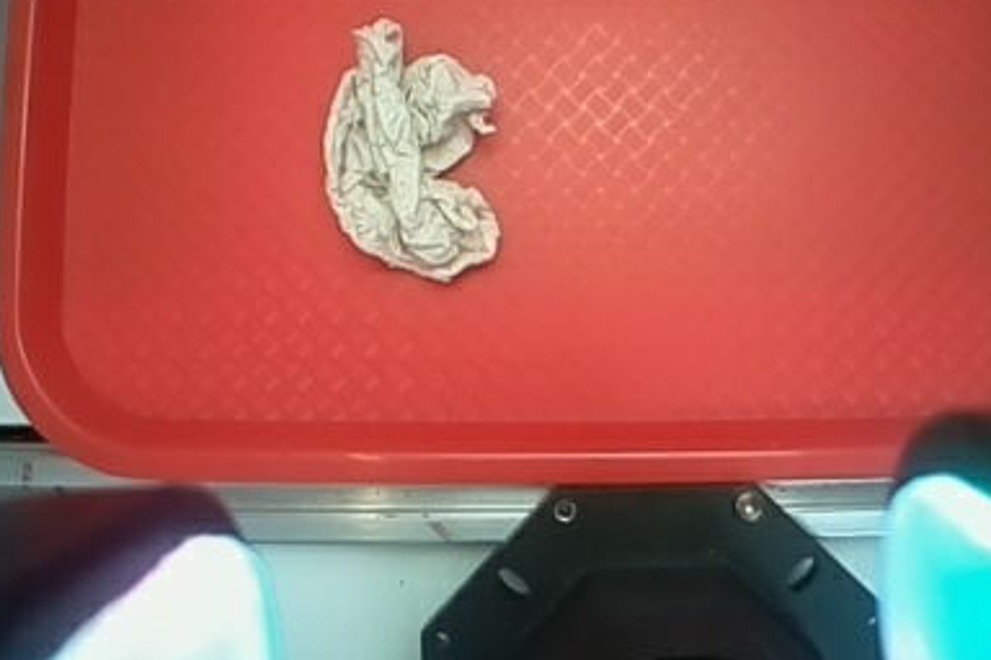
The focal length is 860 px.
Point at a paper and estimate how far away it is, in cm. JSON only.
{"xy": [414, 153], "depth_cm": 29.2}
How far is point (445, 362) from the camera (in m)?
0.29
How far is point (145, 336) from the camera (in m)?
0.29
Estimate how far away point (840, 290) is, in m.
0.30
